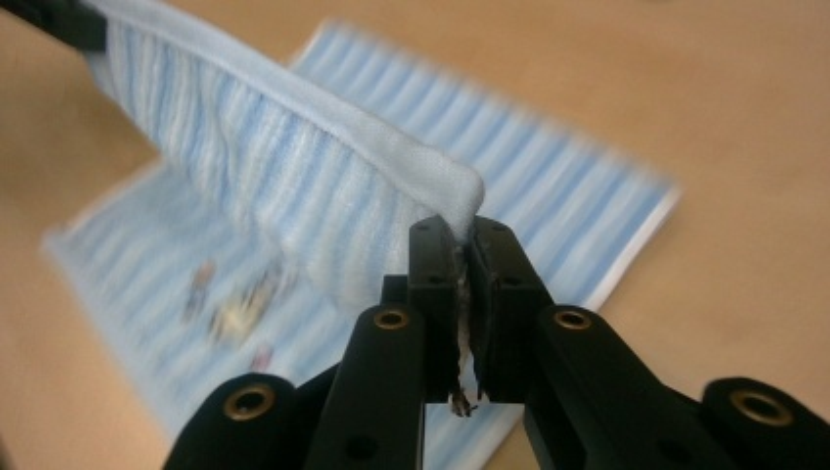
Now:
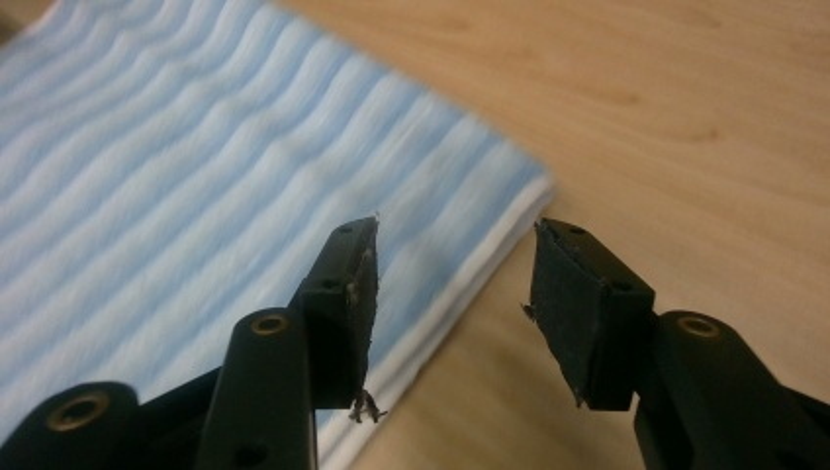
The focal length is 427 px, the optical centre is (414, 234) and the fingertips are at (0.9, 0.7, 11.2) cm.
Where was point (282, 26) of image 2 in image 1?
[457, 90]
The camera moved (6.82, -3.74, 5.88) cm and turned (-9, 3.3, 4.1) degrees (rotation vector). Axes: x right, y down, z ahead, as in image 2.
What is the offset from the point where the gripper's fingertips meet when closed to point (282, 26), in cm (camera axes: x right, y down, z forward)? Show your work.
In image 1: (457, 90)
Lens distortion: small
With the camera's turn undone = (457, 90) rotated by (9, -3.3, -4.1) degrees = (421, 9)
Parallax in x = 421 - 282 = 139 px
Pixels from centre = 421 - 414 = 7 px
Depth = (focal length * move right - pixels from centre * move ahead) / parallax = (427 * 6.82 - 7 * 5.88) / 139 = (2912.14 - 41.16) / 139 = 2870.98 / 139 = 20.7 cm
Right of the camera = (x - centre x) * depth / focal length = (282 - 414) * 20.7 / 427 = -6.4 cm
Down from the camera = (y - centre y) * depth / focal length = (26 - 234) * 20.7 / 427 = -10.1 cm
From the fingertips = (right, down, depth) - fingertips = (-6.4, -10.1, 20.7) - (0.9, 0.7, 11.2) = (-7.3, -10.8, 9.5) cm
Would closing now pinch that exact spot? no
